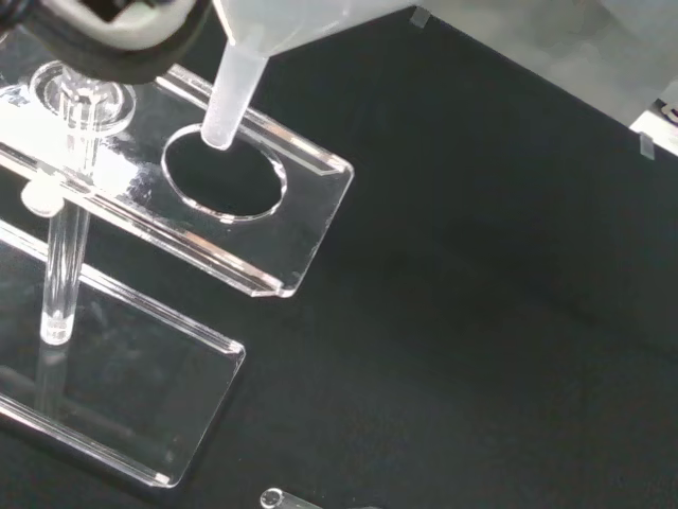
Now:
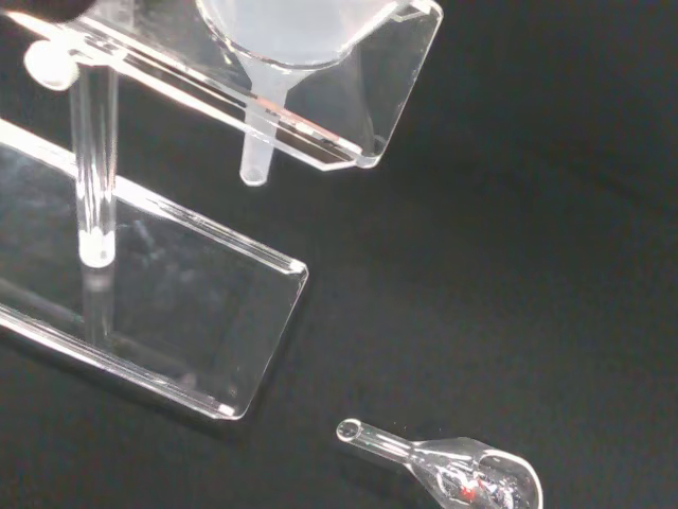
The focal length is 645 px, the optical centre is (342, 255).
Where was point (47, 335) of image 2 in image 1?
[4, 405]
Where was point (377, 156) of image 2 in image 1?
[293, 288]
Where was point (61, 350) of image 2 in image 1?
[16, 418]
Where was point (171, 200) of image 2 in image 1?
[126, 285]
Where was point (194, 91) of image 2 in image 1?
[157, 236]
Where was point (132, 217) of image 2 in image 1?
[90, 299]
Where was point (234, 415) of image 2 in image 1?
[169, 483]
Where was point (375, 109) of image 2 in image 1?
[294, 250]
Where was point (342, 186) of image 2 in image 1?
hidden
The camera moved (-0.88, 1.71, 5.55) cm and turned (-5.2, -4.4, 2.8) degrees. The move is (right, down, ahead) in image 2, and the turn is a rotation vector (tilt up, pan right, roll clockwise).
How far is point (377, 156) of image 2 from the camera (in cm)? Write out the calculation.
In image 1: (293, 288)
Lens distortion: small
Corrected for the turn = (293, 288) rotated by (5.2, 4.4, -2.8) degrees = (343, 231)
Disparity in y = 231 - 156 = 75 px
Pixels from centre = 231 - 255 = -24 px
Depth = (focal length × move down - pixels from centre × move ahead) / disparity = (645 × 1.71 - (-24) × 5.55) / 75 = (1102.95 - (-133.2)) / 75 = 1236.15 / 75 = 16.5 cm
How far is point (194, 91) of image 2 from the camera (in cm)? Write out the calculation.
In image 1: (157, 236)
Lens distortion: small
Corrected for the turn = (157, 236) rotated by (5.2, 4.4, -2.8) degrees = (206, 186)
Disparity in y = 186 - 91 = 95 px
Pixels from centre = 186 - 255 = -69 px
Depth = (focal length × move down - pixels from centre × move ahead) / disparity = (645 × 1.71 - (-69) × 5.55) / 95 = (1102.95 - (-382.95)) / 95 = 1485.9 / 95 = 15.6 cm
